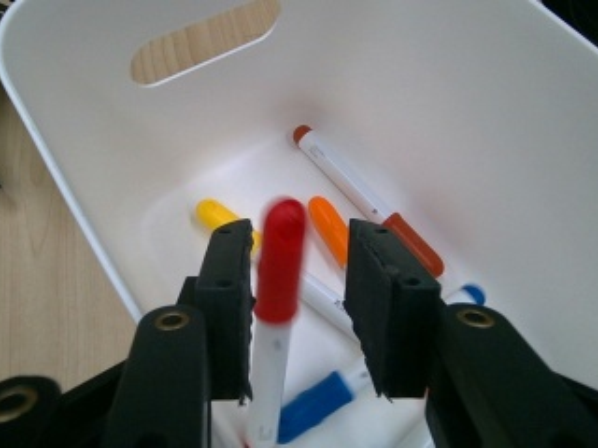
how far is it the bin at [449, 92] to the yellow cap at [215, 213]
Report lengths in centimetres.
14.5 centimeters

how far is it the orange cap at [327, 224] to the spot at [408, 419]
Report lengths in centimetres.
12.1 centimeters

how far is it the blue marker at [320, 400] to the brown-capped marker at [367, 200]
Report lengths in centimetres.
12.6 centimeters

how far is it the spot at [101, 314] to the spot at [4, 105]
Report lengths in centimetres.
16.9 centimeters

